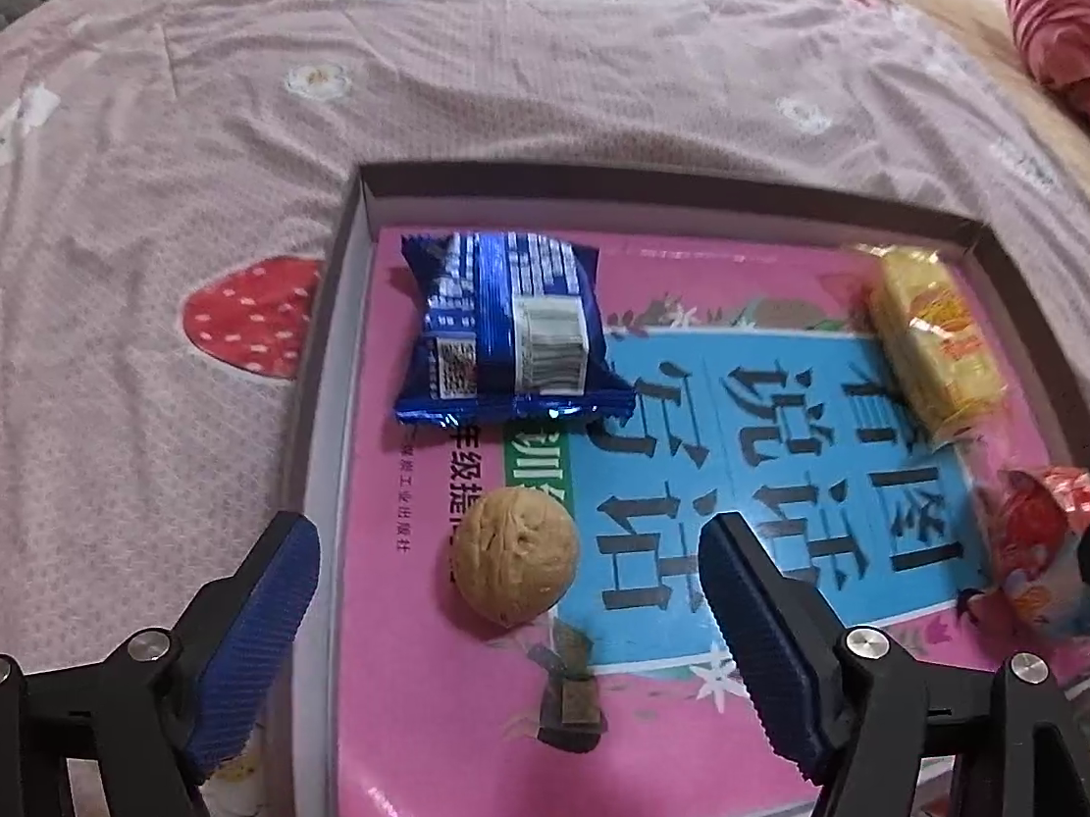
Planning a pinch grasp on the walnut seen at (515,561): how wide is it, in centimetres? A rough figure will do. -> Looks like 4 cm.
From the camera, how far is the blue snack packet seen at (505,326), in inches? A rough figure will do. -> Somewhere near 7 in.
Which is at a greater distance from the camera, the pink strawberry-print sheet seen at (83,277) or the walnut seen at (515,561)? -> The pink strawberry-print sheet, I'd say.
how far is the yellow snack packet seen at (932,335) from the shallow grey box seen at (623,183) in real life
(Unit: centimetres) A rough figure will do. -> Estimated: 14 cm.
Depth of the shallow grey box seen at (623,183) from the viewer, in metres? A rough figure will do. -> Depth: 0.23 m.
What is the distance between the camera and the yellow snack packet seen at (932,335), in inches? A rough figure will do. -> Its depth is about 8 in.
